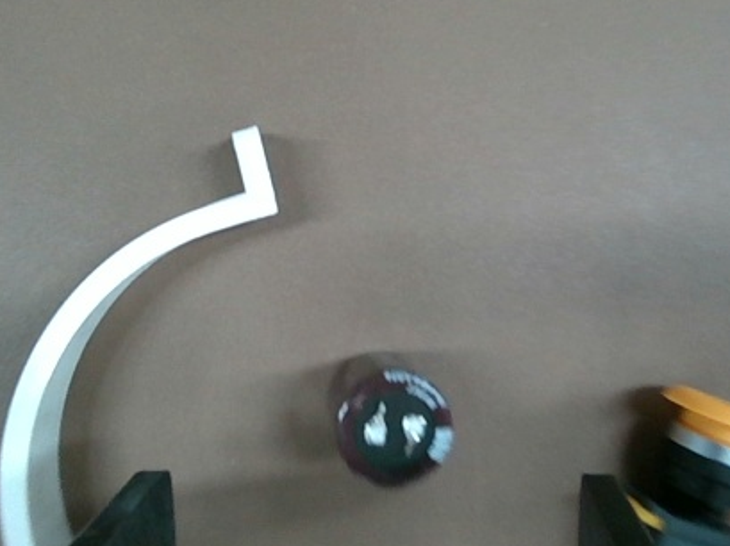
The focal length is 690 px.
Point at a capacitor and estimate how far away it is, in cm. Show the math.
Pixel: (391, 423)
Opposite edges: (335, 427), (450, 409)
Apparent size = √((450 − 335)² + (427 − 409)²) = 116 px
True size ≈ 2.9 cm
Depth = focal length × true size ÷ apparent size = 690 × 2.9 ÷ 116 = 17.2 cm
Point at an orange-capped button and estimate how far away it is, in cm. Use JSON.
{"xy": [713, 461], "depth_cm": 21.5}
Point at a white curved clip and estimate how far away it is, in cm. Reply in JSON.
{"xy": [77, 334], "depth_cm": 18.4}
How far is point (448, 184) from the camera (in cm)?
22.5
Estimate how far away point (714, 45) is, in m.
0.24
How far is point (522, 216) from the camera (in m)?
0.23
